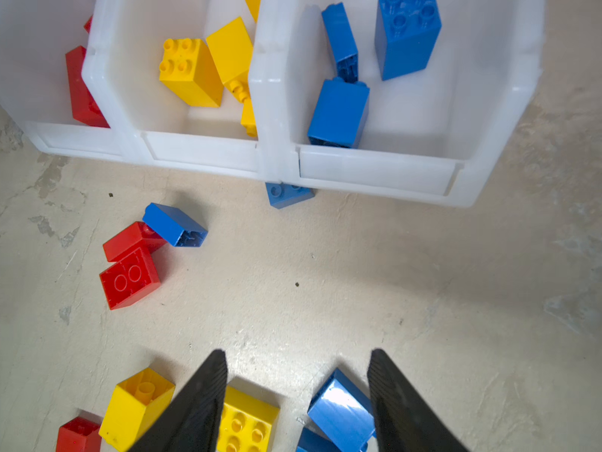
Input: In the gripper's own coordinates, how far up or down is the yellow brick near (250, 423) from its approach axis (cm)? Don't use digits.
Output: down by eleven centimetres
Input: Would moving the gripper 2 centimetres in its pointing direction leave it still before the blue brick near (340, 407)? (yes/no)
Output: yes
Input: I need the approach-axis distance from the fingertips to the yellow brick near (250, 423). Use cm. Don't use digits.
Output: four centimetres
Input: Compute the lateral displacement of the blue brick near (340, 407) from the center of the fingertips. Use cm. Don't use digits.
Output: right by three centimetres
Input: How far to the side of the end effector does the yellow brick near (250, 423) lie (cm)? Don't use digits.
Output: left by three centimetres
